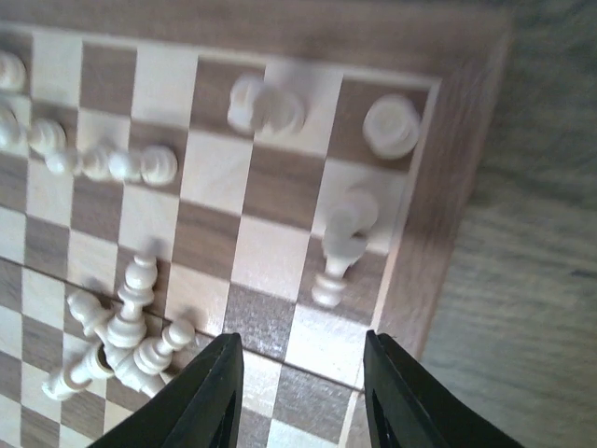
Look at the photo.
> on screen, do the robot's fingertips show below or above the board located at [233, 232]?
below
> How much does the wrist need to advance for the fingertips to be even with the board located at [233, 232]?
6.6 cm
